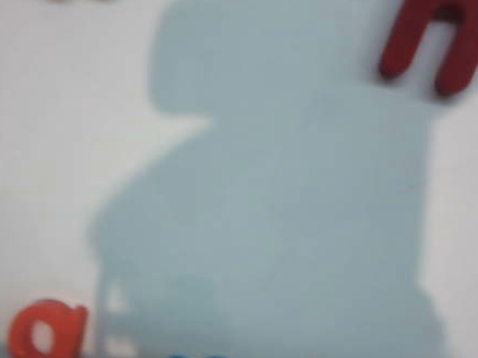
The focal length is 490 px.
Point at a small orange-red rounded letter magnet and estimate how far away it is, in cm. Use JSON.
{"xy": [66, 321], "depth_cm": 14.6}
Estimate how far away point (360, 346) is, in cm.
13.0
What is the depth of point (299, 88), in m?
0.125
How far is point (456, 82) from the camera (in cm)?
11.4
